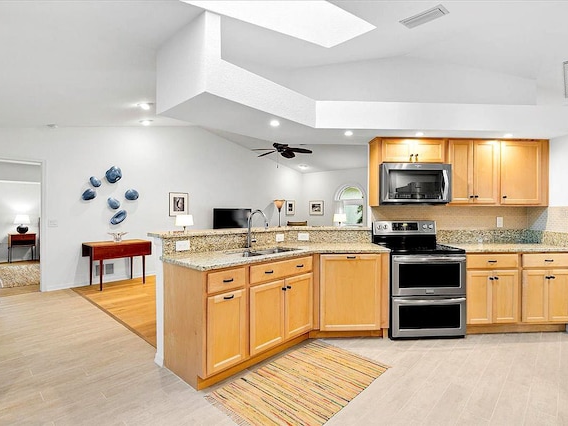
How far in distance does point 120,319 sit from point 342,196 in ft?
24.9

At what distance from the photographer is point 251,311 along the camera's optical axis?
2605 millimetres

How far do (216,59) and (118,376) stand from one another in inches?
98.7

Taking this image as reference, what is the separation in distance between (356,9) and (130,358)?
11.3ft

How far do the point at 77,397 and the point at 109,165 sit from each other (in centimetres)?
459

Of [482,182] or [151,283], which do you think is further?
[151,283]

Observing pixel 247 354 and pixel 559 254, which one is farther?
pixel 559 254

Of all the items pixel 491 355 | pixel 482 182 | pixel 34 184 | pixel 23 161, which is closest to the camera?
pixel 491 355

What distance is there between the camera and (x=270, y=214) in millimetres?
9712

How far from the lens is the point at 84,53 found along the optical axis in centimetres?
264

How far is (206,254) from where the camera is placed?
2.87 meters

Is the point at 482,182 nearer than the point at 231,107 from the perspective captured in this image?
No

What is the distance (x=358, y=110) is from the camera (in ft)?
11.0

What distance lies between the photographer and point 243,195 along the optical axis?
8600 mm

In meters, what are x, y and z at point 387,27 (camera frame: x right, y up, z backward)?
(0.90, 1.62, -2.85)

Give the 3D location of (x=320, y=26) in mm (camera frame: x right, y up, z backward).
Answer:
(332, 1687, -2967)

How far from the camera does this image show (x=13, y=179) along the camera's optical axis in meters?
8.30

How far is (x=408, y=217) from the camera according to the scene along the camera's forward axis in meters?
3.96

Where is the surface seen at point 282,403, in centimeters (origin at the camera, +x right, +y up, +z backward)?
(-1, -127, -220)

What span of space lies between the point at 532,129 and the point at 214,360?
149 inches

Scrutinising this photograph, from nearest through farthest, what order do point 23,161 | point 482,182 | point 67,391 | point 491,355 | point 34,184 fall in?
point 67,391
point 491,355
point 482,182
point 23,161
point 34,184

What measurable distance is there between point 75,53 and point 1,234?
317 inches

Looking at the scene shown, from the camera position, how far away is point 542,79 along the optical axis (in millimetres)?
3608
